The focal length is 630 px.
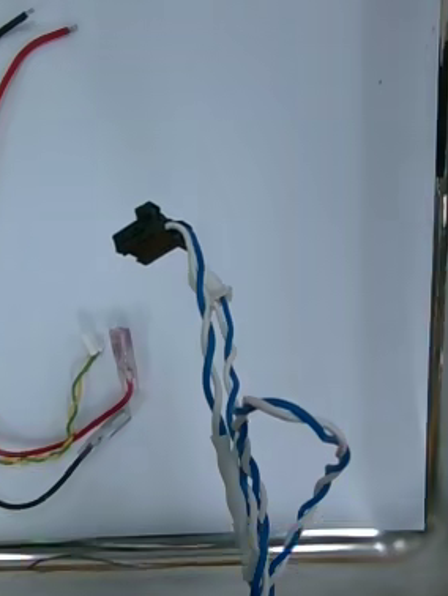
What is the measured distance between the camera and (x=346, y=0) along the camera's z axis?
0.188m

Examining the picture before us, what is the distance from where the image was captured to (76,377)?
0.706 ft

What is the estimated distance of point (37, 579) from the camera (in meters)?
0.225

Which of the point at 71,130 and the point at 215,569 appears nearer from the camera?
the point at 71,130

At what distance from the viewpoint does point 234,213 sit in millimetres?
202

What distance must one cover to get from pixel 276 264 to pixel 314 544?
0.345 feet

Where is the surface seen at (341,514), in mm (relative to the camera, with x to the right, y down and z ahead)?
(43, 80, 224)

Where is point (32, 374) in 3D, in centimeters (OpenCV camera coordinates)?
(-6.5, 2.6, 21.5)

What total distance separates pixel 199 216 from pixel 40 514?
123mm

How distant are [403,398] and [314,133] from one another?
0.312ft

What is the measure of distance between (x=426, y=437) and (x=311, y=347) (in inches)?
2.12

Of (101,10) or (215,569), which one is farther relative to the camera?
(215,569)

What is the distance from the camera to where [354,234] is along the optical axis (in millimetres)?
203

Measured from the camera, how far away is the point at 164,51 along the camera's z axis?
193mm

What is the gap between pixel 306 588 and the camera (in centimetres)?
21.2

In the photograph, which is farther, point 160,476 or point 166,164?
point 160,476

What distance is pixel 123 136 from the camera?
19.8 cm

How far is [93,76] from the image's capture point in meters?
0.195

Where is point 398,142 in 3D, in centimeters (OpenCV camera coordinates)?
(5.5, -4.9, 19.7)

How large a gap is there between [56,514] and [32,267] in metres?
0.091

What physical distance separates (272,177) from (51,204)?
0.071 m
